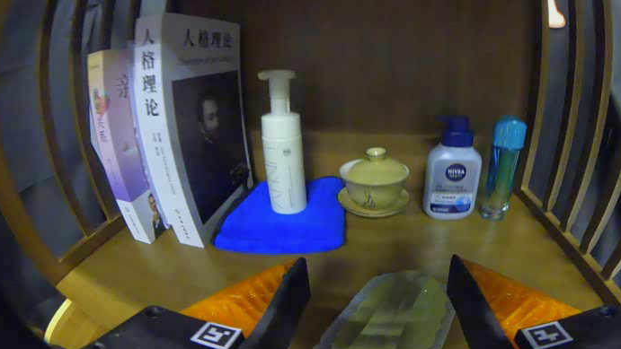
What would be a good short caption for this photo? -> Books, bottles and a lidded cup on a wooden shelf
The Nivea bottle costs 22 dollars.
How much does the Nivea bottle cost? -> 22 dollars
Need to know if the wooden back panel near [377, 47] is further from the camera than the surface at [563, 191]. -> yes
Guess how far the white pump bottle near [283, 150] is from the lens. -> The z-distance from the camera to the white pump bottle near [283, 150] is 30.8 centimeters.
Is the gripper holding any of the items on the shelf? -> No, the gripper's fingers are open and it isn't holding any of the shelf items.
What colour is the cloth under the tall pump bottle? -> The cloth is bright blue.
